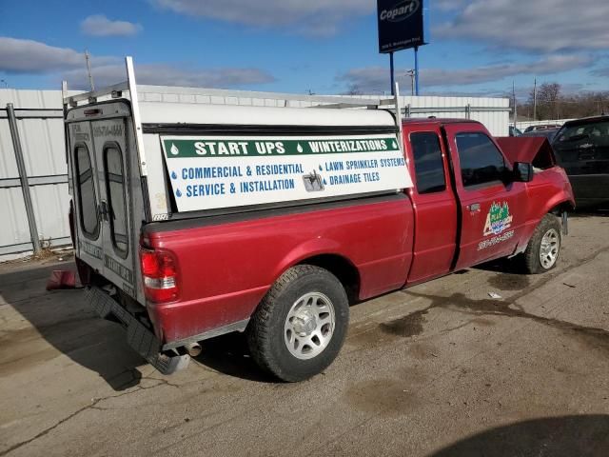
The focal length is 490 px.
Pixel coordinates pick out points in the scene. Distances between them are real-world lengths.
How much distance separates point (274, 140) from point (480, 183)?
246cm

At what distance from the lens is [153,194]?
115 inches

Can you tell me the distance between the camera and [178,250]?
9.44 ft

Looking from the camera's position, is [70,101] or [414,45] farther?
[414,45]

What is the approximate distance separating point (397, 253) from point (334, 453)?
1.81 m

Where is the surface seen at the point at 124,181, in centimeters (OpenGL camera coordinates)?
(-117, 30, -316)

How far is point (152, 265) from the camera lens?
2879mm

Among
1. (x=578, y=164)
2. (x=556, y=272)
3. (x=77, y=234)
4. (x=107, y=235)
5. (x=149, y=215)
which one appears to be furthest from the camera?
(x=578, y=164)

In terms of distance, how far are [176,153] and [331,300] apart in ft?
5.14

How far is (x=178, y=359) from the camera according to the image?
10.2ft

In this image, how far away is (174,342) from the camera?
3.02m

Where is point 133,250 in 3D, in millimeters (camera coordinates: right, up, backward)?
(-1099, -144, -3145)

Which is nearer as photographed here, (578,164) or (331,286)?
(331,286)

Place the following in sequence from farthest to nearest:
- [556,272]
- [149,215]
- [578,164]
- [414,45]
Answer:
[414,45] → [578,164] → [556,272] → [149,215]

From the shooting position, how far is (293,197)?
347 cm

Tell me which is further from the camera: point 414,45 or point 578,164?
point 414,45

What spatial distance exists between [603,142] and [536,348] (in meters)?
7.04

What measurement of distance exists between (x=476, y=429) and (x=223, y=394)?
5.60 ft

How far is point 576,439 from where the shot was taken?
2.84m

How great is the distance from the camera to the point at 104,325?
493 cm

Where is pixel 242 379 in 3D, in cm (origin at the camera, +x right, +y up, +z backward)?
(-47, -114, -370)

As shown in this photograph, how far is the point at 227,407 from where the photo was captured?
3.33 m

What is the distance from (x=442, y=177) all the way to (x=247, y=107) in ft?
6.81
